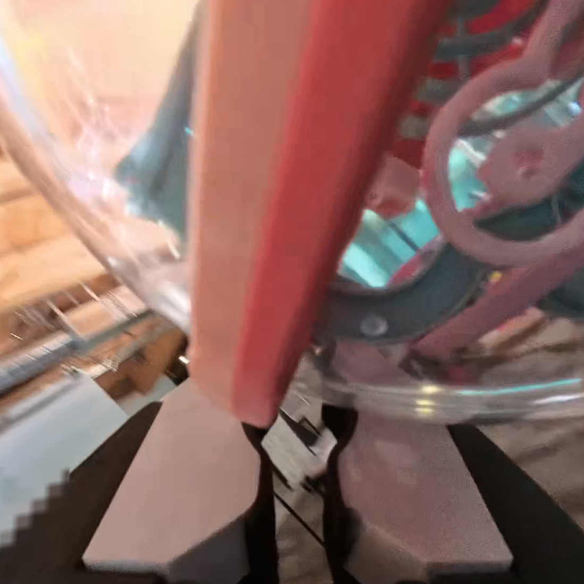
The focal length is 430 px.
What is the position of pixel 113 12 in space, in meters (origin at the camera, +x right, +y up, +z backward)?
(-0.017, 0.026, -0.047)

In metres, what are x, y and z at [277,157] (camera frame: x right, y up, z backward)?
(-0.001, 0.010, -0.037)

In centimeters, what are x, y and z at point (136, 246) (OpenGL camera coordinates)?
(-2.1, 0.5, -6.1)

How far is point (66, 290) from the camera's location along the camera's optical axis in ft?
13.392

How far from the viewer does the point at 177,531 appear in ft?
0.204

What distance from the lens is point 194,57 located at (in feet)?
0.141

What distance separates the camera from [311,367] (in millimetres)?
66

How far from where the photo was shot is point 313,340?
59mm

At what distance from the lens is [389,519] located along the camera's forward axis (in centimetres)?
6.3

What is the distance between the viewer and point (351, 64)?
3.4 centimetres

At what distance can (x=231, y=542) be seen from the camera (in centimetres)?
6.2

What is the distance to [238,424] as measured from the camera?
0.085 metres
